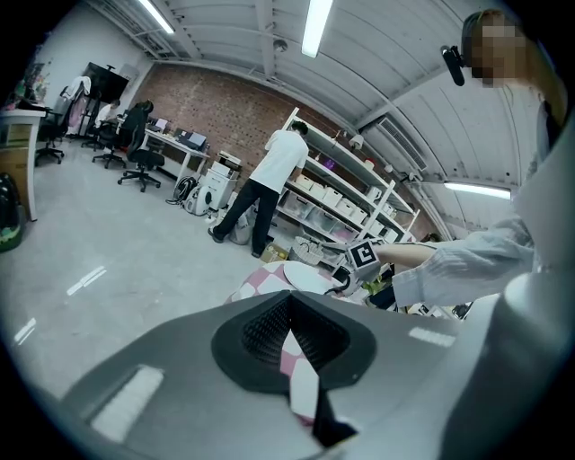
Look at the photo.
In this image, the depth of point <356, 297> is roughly 0.43 m.
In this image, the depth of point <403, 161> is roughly 1.98 m.
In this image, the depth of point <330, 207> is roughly 2.03 m.
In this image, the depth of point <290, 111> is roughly 2.07 m.
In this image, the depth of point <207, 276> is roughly 0.95 m.
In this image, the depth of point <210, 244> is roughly 1.31 m.
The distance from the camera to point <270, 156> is 1.28 m.
